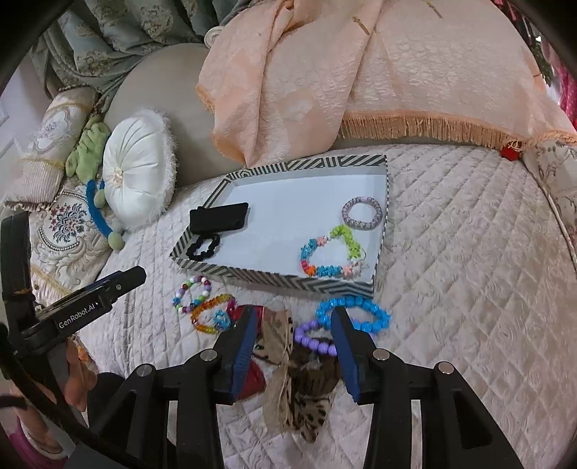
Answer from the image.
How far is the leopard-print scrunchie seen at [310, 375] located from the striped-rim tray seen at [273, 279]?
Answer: 118 millimeters
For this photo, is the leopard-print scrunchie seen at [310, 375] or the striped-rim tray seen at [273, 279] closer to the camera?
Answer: the leopard-print scrunchie
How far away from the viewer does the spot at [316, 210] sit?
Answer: 329 millimeters
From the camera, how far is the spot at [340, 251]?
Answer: 268 millimeters
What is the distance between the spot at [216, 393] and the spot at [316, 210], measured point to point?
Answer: 297 millimeters
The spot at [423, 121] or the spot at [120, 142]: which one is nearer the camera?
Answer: the spot at [423, 121]
